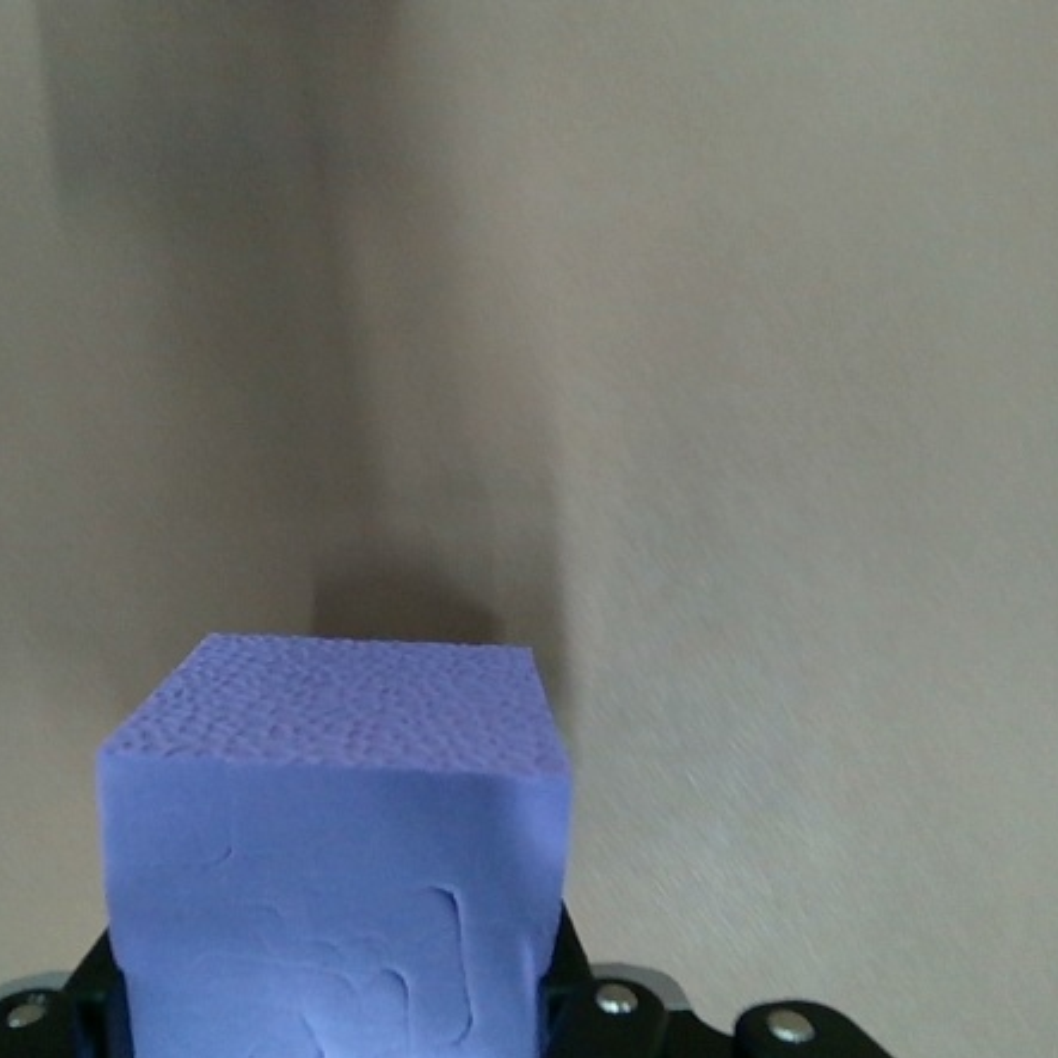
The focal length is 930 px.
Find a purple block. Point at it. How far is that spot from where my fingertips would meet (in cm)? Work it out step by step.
Where the fingertips would meet: pixel (346, 913), depth ≈ 16.4 cm
Purple block: pixel (335, 813), depth ≈ 11.1 cm
Forward = object depth − fingertip depth = 11.1 − 16.4 = -5.3 cm
Right of the fingertips ≈ 0.2 cm
Down from the fingertips ≈ -3.1 cm
Straight-line distance = √(forward² + right² + down²) = √((-5.3)² + 0.2² + (-3.1)²) = 6.1 cm
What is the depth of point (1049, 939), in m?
0.187
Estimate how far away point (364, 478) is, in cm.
18.1
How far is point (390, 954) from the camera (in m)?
0.114
